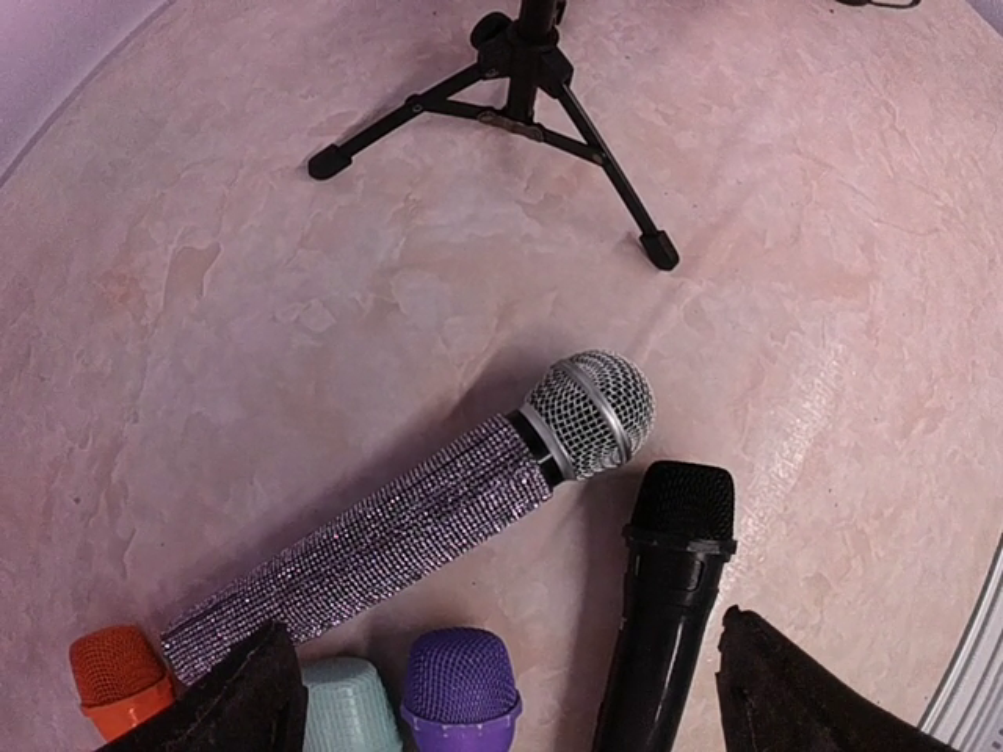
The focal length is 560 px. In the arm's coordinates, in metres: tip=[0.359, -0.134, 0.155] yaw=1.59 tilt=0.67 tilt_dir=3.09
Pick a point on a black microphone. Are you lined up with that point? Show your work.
Black microphone: at (680, 528)
Where the gripper would land if lowered straight down: (489, 562)
Error right in the image: about 0.073 m
Error up in the image: about 0.014 m
Image right, in the arm's axes = (cos(yaw), sin(yaw)) = (cos(1.59), sin(1.59)) = (-0.019, 1.000)
Image up, in the arm's axes = (-sin(yaw), cos(yaw)) = (-1.000, -0.019)
Move = error right * image right + error up * image up = 0.073 * (-0.019, 1.000) + 0.014 * (-1.000, -0.019) = (-0.015, 0.073) m
New position = tip + move = (0.359, -0.134) + (-0.015, 0.073) = (0.344, -0.061) m
Distance to move = sqrt((-0.015)^2 + 0.073^2) = 0.075 m
Lined up (within 0.02 m)? 0.075 >= 0.02, so no
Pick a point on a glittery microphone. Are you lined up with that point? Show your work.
Glittery microphone: at (586, 415)
Where the gripper would land if lowered straight down: (489, 562)
Error right in the image: about 0.036 m
Error up in the image: about 0.059 m
Image right, in the arm's axes = (cos(yaw), sin(yaw)) = (cos(1.59), sin(1.59)) = (-0.019, 1.000)
Image up, in the arm's axes = (-sin(yaw), cos(yaw)) = (-1.000, -0.019)
Move = error right * image right + error up * image up = 0.036 * (-0.019, 1.000) + 0.059 * (-1.000, -0.019) = (-0.060, 0.035) m
New position = tip + move = (0.359, -0.134) + (-0.060, 0.035) = (0.299, -0.099) m
Distance to move = sqrt((-0.060)^2 + 0.035^2) = 0.069 m
Lined up (within 0.02 m)? 0.069 >= 0.02, so no
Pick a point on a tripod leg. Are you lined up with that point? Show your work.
Tripod leg: at (333, 160)
Where the gripper would land if lowered straight down: (489, 562)
Error right in the image: about -0.077 m
Error up in the image: about 0.194 m
Image right, in the arm's axes = (cos(yaw), sin(yaw)) = (cos(1.59), sin(1.59)) = (-0.019, 1.000)
Image up, in the arm's axes = (-sin(yaw), cos(yaw)) = (-1.000, -0.019)
Move = error right * image right + error up * image up = -0.077 * (-0.019, 1.000) + 0.194 * (-1.000, -0.019) = (-0.193, -0.081) m
New position = tip + move = (0.359, -0.134) + (-0.193, -0.081) = (0.166, -0.215) m
Distance to move = sqrt((-0.193)^2 + (-0.081)^2) = 0.209 m
Lined up (within 0.02 m)? 0.209 >= 0.02, so no
